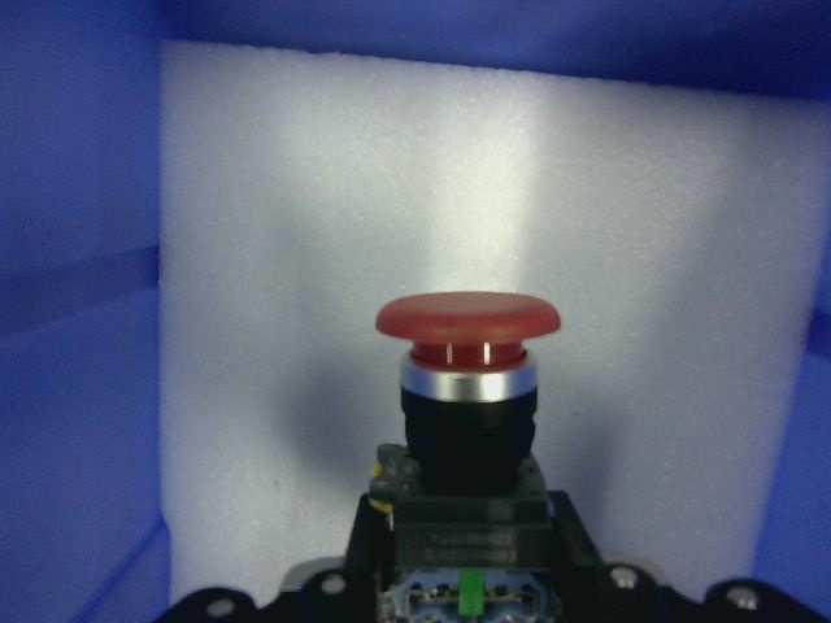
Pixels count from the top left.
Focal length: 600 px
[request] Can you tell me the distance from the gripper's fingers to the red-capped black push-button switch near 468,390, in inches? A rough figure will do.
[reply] Around 2 inches
